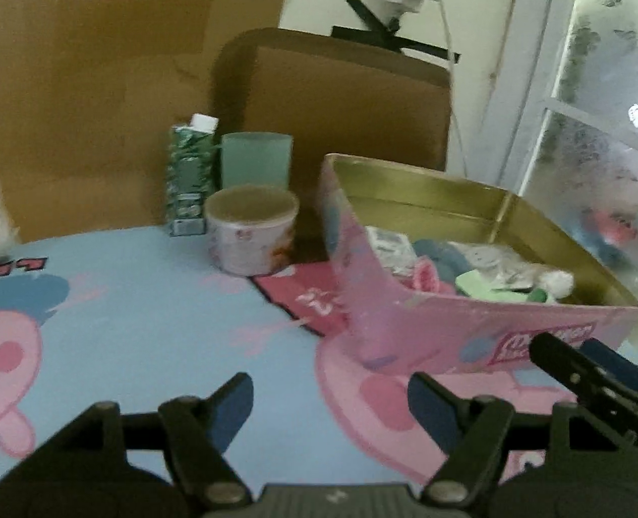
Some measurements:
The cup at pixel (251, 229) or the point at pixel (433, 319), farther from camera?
the cup
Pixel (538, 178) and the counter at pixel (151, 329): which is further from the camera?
pixel (538, 178)
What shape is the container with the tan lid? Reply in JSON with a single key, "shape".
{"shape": "cylindrical"}
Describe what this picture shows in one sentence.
A black gripper reaches over a table with a blue and pink cartoon-patterned cover, where an open pink box with a gold interior holds assorted small items beside a green carton, a pale green cup and a round lidded container, with cardboard behind them.
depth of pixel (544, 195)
around 572 mm
